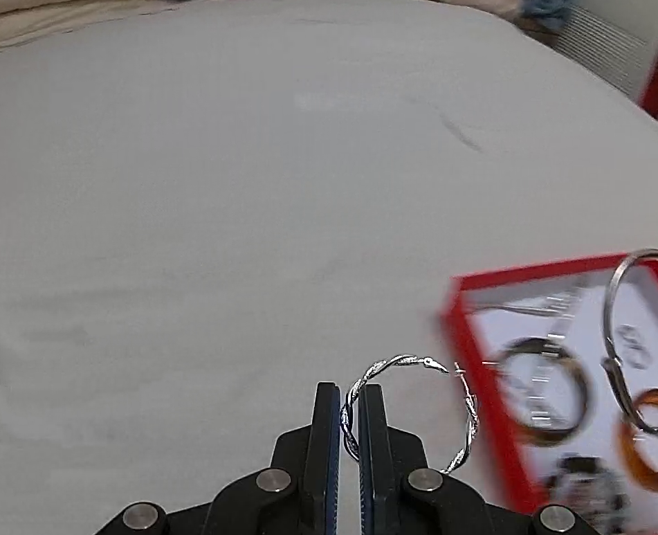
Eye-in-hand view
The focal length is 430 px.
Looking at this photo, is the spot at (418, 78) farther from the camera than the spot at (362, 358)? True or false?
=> True.
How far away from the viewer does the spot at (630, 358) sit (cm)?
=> 26.0 centimetres.
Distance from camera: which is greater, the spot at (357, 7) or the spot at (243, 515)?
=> The spot at (357, 7).
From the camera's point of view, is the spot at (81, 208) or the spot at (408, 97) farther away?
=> The spot at (408, 97).
